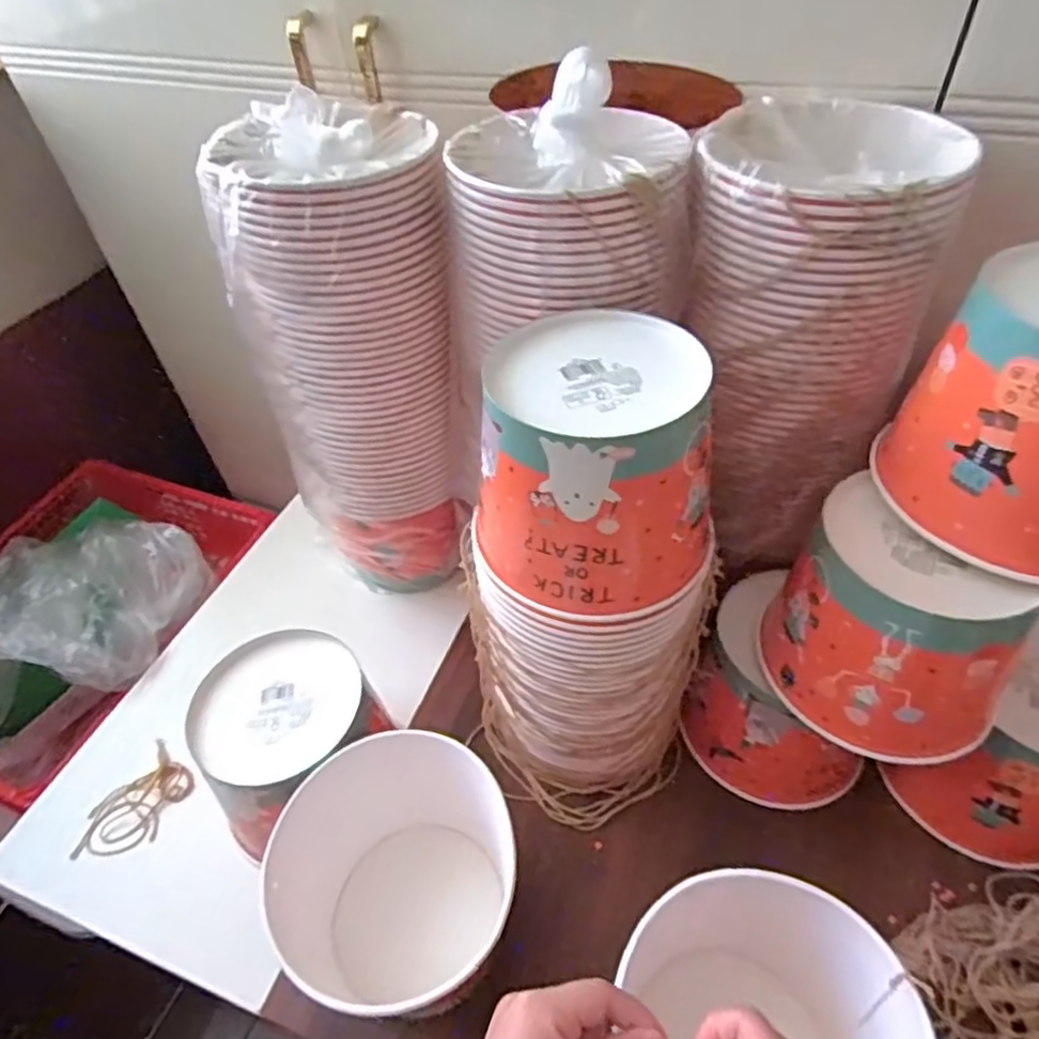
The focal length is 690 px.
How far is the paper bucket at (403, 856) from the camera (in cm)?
48.3
